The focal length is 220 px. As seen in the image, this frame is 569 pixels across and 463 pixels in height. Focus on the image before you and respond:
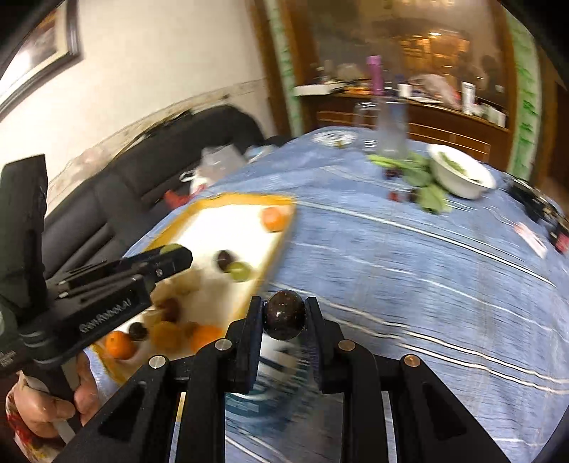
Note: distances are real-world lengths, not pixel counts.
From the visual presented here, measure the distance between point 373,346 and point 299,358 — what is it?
0.070 m

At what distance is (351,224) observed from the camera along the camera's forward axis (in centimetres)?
29.2

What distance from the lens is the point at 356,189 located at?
35.5cm

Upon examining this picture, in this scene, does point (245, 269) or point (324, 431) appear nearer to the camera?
point (324, 431)

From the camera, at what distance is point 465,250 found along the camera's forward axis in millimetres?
217

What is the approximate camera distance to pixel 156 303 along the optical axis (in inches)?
8.74

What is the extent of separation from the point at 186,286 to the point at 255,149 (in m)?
0.975

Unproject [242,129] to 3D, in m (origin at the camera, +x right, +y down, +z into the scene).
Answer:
(-0.232, -0.704, 1.183)

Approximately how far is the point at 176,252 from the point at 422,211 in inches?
12.85

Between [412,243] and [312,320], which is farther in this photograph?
[412,243]

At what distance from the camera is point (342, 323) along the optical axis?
0.197m

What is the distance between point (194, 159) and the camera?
39.79 inches

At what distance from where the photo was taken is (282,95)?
4.282ft

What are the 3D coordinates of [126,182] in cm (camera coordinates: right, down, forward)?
(-71.0, -28.9, 79.1)

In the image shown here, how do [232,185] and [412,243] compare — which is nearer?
[412,243]

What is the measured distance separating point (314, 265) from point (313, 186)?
6.86 inches

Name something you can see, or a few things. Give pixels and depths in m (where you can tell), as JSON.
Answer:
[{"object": "blue checked tablecloth", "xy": [409, 264], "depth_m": 0.230}, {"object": "clear jug", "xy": [392, 131]}, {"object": "white bowl", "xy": [461, 175], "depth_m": 0.255}, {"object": "dark round fruit", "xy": [284, 318], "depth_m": 0.109}, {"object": "tray", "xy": [280, 241], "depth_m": 0.246}]

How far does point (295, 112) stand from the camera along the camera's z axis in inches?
54.12
